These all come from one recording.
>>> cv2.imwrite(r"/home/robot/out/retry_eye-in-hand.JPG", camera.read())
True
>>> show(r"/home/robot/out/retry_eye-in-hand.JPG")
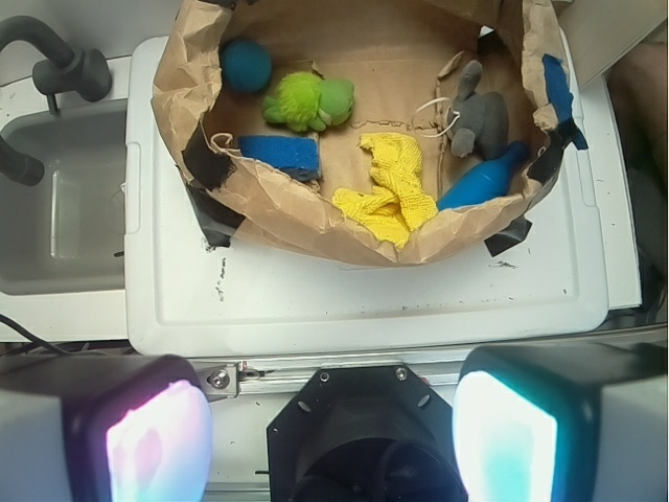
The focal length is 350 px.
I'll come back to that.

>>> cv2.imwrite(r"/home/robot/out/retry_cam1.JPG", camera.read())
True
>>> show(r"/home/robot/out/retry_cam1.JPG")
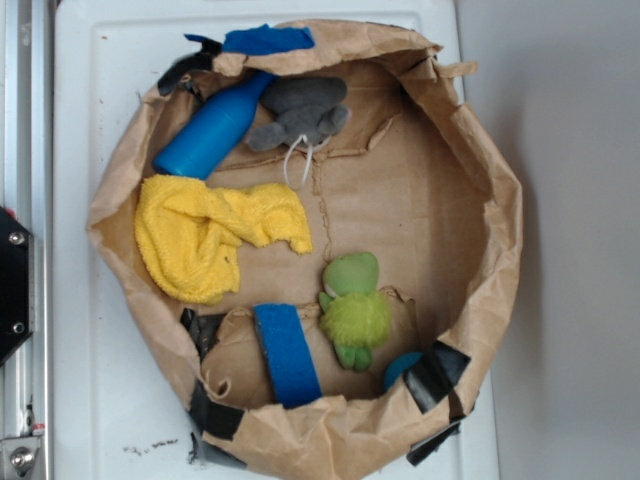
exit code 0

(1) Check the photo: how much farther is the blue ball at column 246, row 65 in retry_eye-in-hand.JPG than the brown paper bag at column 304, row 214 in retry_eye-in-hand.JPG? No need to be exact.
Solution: Estimated 0.10 meters.
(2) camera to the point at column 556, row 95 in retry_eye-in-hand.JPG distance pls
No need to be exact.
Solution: I'd say 0.18 meters.
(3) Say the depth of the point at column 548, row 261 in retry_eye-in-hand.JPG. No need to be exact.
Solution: About 0.28 meters from the camera.
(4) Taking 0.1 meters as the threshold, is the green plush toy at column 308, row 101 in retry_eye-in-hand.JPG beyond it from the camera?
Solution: yes
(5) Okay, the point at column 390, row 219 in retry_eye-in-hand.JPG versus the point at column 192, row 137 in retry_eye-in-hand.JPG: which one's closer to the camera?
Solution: The point at column 192, row 137 in retry_eye-in-hand.JPG is the nearer one.
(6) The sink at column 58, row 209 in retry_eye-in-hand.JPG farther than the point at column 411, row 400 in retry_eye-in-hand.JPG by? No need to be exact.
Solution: By about 0.14 meters.
